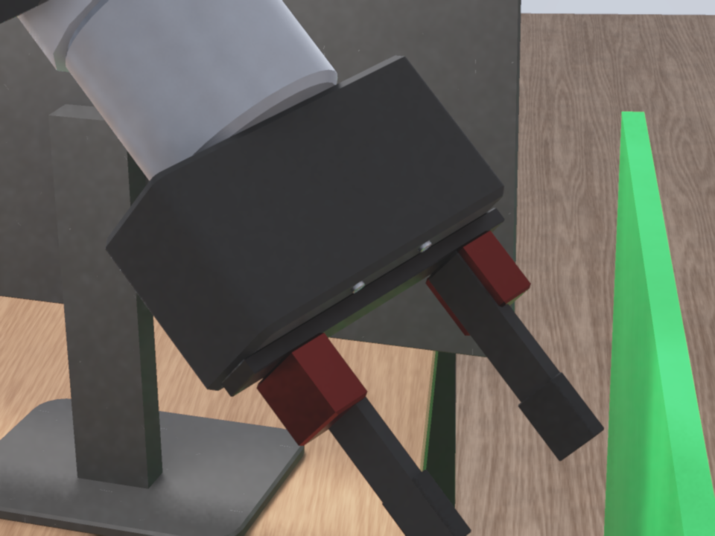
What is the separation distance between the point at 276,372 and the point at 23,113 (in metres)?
0.71

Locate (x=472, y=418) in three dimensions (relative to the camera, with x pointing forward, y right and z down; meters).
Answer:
(2.960, 0.180, 0.235)

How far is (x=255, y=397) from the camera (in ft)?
4.85

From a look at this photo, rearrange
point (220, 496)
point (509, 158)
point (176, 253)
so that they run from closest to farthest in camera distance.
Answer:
point (176, 253) < point (509, 158) < point (220, 496)

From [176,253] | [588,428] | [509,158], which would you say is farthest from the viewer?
[509,158]

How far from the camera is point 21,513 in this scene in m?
1.30

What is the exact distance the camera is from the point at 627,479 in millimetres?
1511

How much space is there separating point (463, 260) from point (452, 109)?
0.53 meters

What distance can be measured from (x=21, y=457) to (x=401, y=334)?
31.4 centimetres

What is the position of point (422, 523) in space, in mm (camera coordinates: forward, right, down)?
(605, 21, 82)

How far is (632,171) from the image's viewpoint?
1.55 metres

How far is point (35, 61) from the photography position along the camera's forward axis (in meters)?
1.26

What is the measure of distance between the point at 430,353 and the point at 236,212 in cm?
95.7

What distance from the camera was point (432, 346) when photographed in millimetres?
1242

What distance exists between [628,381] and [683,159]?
2.61 metres

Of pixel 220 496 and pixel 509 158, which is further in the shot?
pixel 220 496

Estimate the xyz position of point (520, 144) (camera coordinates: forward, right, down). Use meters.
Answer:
(4.173, 0.360, -0.272)

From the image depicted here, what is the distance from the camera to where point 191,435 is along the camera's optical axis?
139.9 cm

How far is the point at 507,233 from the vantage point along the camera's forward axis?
1195mm

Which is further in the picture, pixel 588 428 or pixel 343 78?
pixel 343 78

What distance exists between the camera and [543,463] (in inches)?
111.02

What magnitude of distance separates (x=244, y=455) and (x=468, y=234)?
0.73 metres
